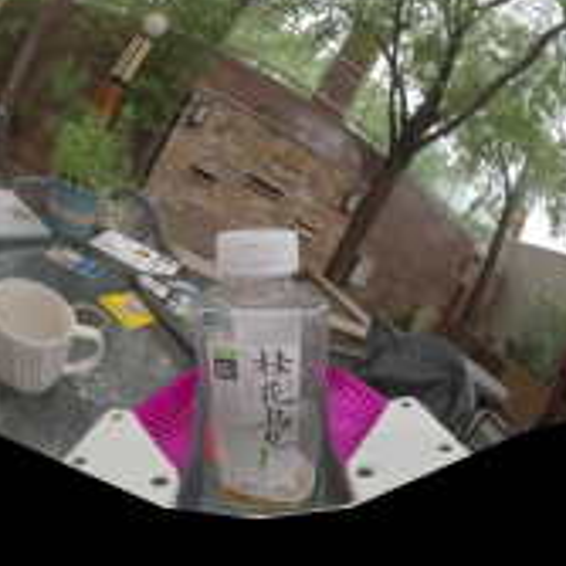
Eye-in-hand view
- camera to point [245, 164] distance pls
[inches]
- Looks like 124.9 inches.
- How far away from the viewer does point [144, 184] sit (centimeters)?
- It's about 290.5 centimeters away.
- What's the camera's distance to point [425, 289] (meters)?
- Roughly 4.882 meters from the viewpoint.
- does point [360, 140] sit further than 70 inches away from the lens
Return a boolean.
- True
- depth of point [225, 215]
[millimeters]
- I'd say 3347 millimeters.
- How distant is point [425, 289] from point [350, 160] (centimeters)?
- ~273.6 centimeters
